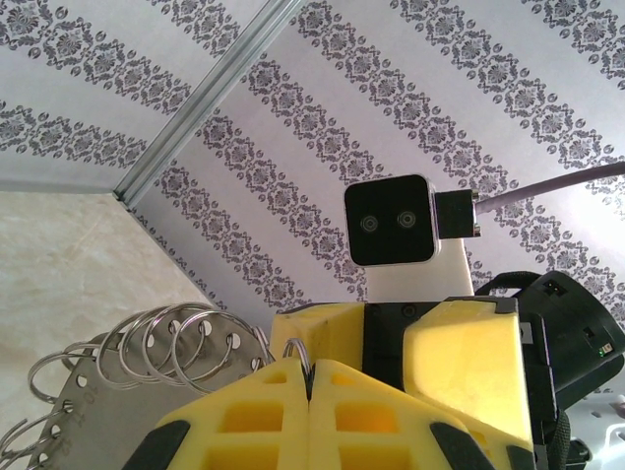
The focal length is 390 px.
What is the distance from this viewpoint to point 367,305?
0.574ft

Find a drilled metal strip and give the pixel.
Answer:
(97, 413)

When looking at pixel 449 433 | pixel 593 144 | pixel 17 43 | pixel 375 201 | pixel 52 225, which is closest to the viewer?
pixel 449 433

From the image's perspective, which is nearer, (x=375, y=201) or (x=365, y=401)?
(x=365, y=401)

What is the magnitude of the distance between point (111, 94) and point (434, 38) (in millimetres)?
527

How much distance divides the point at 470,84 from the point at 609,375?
1.793ft

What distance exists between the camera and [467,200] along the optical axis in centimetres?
17.9

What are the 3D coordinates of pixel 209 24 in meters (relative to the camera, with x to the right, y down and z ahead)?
(-0.165, -0.335, 0.612)

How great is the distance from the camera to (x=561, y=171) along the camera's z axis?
0.64 m

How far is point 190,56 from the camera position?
63.8cm

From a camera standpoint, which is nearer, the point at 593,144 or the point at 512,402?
the point at 512,402

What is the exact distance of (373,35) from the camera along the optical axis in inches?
26.55

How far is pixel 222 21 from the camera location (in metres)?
0.63

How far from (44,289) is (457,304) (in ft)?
1.50

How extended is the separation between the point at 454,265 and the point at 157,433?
155mm

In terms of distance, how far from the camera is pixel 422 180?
18.0 centimetres

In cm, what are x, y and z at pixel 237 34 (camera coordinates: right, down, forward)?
(-13.3, -35.6, 68.8)

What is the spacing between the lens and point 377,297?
198 millimetres
